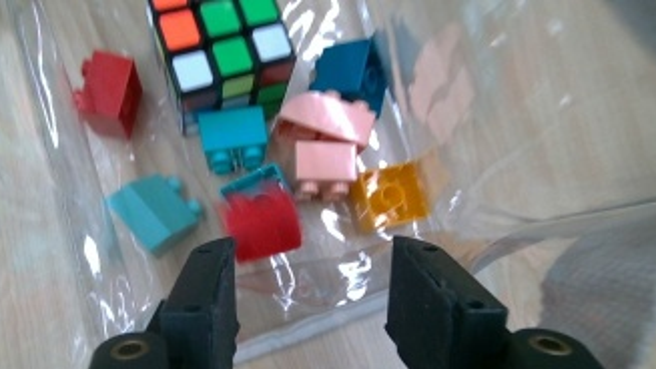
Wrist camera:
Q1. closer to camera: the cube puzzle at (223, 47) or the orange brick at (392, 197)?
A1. The cube puzzle.

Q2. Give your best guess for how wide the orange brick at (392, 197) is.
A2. 3.9 centimetres.

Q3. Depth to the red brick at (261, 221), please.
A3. 20.3 centimetres.

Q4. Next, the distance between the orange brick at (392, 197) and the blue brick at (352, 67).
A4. 7.2 centimetres.

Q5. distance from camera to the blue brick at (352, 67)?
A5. 22.9 centimetres.

